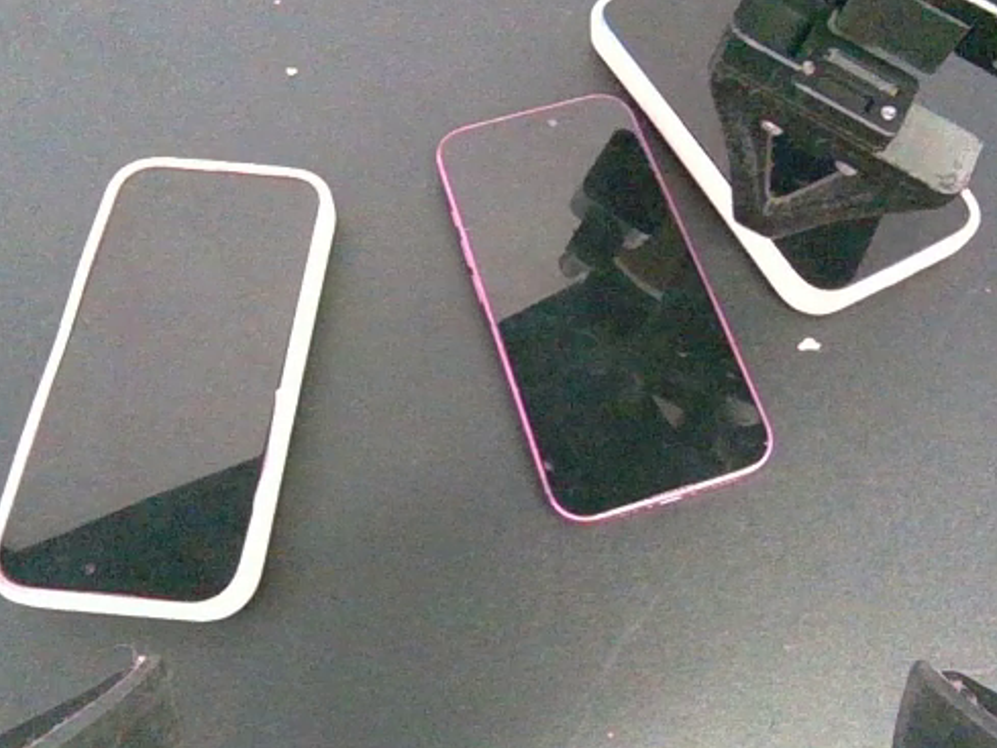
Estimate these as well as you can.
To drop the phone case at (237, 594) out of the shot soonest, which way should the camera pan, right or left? Right
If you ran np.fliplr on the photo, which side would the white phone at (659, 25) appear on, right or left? Left
